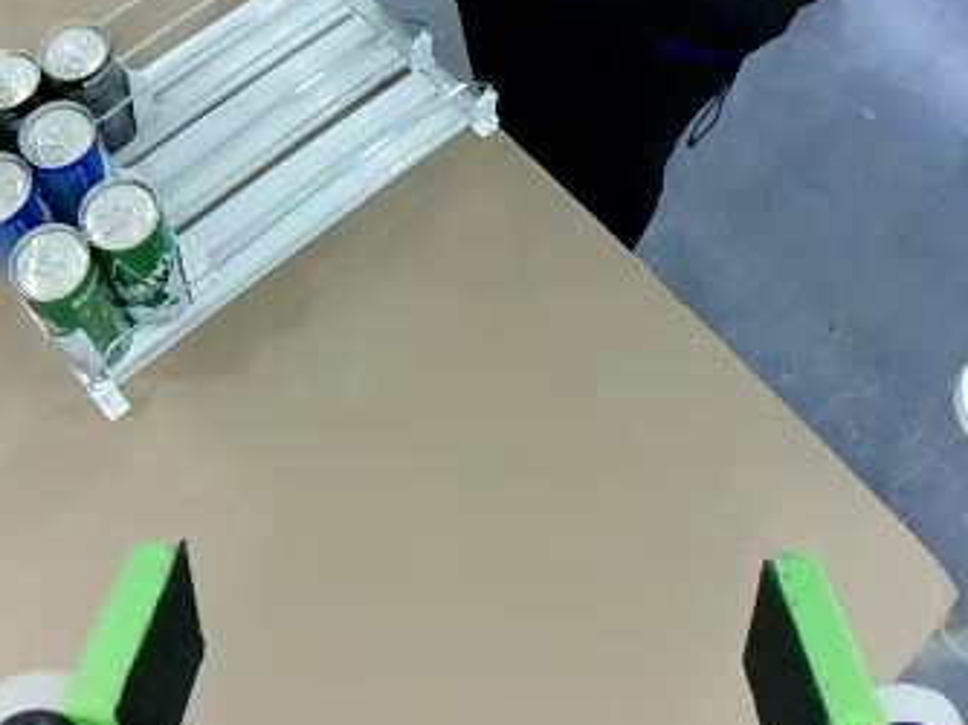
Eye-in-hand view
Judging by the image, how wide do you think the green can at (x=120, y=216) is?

About 5.2 centimetres.

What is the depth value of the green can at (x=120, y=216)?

The camera is 62.1 centimetres from the green can at (x=120, y=216).

